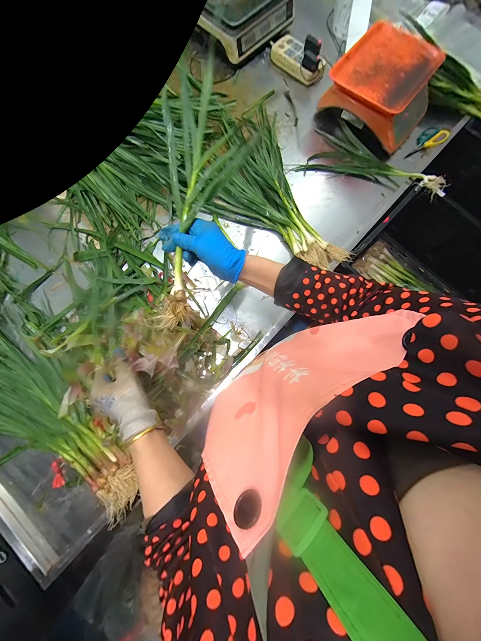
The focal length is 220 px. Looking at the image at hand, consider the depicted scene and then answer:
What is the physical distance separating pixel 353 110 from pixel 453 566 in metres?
0.964

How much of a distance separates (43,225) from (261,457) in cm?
82.6

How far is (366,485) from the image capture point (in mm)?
127

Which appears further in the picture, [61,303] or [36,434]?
[61,303]

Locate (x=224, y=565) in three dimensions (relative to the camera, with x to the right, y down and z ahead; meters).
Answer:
(-0.012, 0.182, 0.167)

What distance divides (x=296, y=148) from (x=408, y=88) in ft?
1.059

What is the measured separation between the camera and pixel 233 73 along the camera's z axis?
776 millimetres

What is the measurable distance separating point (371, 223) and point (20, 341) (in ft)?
3.408

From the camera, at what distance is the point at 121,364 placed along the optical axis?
15.64 inches

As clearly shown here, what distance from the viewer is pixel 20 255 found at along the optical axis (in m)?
0.621

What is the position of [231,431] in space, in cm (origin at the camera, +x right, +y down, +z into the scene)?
(-1.1, 12.7, 25.6)

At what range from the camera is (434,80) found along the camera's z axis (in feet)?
2.313

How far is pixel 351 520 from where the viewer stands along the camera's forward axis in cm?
12.5

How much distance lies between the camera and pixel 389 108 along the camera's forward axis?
60.9cm

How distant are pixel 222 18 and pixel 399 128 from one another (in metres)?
0.636

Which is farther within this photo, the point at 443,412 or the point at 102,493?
the point at 102,493

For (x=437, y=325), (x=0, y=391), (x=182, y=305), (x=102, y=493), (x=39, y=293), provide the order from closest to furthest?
1. (x=437, y=325)
2. (x=182, y=305)
3. (x=102, y=493)
4. (x=0, y=391)
5. (x=39, y=293)

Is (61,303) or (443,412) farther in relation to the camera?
(61,303)

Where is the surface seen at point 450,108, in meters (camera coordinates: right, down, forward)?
(0.695, -0.702, 0.742)

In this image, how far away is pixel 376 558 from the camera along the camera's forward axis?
109 millimetres

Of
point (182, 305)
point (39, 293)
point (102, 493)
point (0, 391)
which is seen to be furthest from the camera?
point (39, 293)

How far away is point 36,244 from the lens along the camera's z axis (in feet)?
2.066

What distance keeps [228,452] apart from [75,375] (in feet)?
1.560
